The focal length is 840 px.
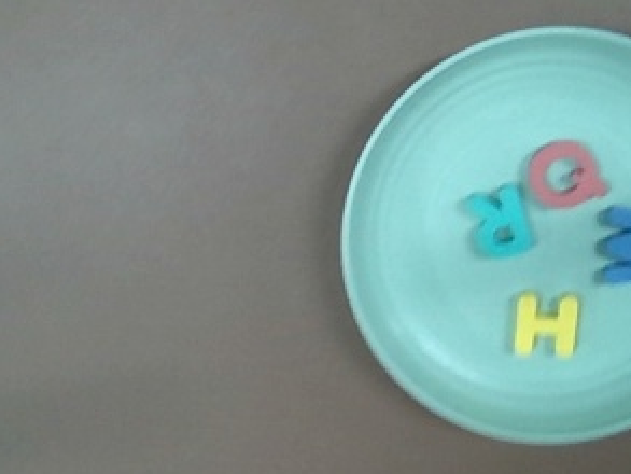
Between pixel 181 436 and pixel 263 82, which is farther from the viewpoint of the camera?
pixel 181 436

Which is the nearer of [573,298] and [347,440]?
[573,298]

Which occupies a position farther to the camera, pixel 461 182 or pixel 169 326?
pixel 169 326

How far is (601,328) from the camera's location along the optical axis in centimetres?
42.0

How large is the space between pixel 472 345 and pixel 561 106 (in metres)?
0.128

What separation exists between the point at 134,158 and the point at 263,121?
70 millimetres

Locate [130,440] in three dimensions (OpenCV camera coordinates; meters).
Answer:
(-0.102, 0.112, 0.463)

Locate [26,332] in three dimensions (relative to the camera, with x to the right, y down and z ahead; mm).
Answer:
(-157, 52, 458)

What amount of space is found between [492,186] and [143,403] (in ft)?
0.724

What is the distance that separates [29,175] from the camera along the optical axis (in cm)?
44.2

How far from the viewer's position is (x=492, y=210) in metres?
0.409

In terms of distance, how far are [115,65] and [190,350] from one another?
15.3 centimetres

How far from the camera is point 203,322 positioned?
1.465 feet

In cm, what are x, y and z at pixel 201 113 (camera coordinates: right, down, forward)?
(-5.8, -6.3, 42.7)

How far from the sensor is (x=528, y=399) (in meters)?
0.424

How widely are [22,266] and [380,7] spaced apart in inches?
9.12

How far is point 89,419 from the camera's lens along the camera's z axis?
1.520 ft

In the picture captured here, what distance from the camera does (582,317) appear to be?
42.0cm

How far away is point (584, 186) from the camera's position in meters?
0.405

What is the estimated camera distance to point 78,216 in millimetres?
444

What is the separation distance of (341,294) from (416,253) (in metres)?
0.045
